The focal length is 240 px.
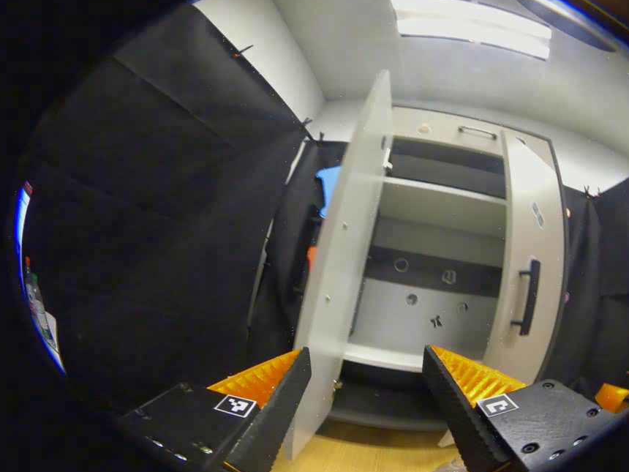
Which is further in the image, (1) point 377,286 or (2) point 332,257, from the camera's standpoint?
(1) point 377,286

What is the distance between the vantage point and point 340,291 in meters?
0.295

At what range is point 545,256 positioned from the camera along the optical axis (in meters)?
0.278

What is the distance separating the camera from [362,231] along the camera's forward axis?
0.368 m

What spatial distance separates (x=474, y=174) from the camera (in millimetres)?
542

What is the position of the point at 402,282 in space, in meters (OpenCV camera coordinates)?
(0.261, 0.158, 0.651)

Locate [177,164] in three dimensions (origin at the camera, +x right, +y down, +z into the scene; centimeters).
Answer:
(-46.5, -26.3, 64.1)

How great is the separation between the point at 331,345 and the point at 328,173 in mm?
1034

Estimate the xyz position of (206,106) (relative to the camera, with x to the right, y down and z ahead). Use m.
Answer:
(-0.419, -0.514, 0.650)

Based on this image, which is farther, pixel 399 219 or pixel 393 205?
pixel 399 219

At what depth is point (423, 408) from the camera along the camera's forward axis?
0.421 metres

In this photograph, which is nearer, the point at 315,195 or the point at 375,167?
the point at 375,167

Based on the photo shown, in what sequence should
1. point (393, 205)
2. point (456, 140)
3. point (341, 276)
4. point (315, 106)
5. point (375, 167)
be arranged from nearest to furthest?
point (341, 276), point (375, 167), point (456, 140), point (393, 205), point (315, 106)

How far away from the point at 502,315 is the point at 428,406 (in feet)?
1.442

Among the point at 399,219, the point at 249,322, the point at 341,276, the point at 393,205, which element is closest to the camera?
the point at 341,276

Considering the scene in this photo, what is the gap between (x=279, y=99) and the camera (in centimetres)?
97.5

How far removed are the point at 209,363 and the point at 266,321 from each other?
14.11 inches

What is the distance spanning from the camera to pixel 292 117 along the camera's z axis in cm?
111.5

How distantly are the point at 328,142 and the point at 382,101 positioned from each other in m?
1.004

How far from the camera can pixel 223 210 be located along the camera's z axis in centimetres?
84.8

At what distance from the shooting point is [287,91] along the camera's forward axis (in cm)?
160.5

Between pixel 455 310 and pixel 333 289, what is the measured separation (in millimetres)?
537

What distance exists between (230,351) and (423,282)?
2.898 feet
